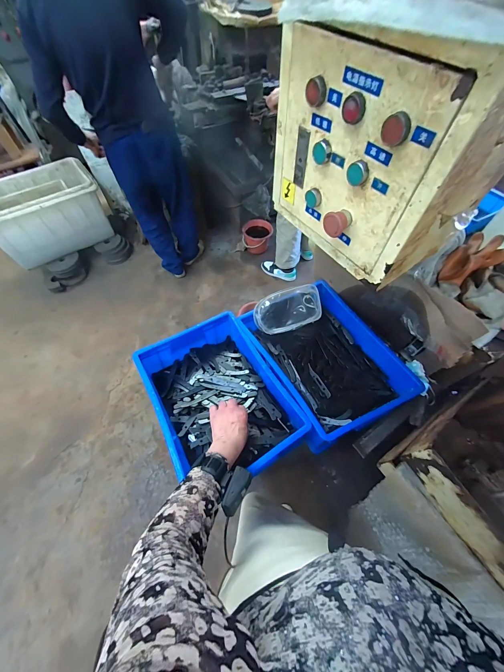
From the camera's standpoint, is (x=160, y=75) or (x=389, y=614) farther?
(x=160, y=75)

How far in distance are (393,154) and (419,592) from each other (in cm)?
45.2

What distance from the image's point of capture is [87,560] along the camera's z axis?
105.1 cm

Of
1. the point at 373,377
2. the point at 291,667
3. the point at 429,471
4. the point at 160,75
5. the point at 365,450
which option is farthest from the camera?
the point at 160,75

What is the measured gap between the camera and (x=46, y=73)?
93.3 centimetres

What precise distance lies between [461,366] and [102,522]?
1.444m

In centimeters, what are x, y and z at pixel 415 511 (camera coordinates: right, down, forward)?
(34.2, 36.6, 54.1)

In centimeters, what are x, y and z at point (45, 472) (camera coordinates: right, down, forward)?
(-96.7, 64.2, 121.5)

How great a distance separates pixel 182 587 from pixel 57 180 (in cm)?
238.8

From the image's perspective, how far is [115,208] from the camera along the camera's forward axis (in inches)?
80.03

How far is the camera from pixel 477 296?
539mm

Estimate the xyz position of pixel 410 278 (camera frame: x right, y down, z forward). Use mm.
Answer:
(343, -124, 562)

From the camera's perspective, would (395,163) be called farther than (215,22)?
No

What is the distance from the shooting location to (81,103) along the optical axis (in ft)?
3.380

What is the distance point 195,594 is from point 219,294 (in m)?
1.690

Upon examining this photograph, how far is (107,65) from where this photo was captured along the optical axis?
94.5cm

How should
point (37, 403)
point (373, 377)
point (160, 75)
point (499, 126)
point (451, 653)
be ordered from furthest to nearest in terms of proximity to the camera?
1. point (37, 403)
2. point (160, 75)
3. point (373, 377)
4. point (499, 126)
5. point (451, 653)

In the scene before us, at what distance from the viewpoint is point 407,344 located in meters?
0.682

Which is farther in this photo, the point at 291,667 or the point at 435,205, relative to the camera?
the point at 435,205

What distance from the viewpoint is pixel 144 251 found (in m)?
2.009

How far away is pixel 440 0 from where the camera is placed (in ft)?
0.751

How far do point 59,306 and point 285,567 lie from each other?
203.1 centimetres

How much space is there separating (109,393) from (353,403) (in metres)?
1.291
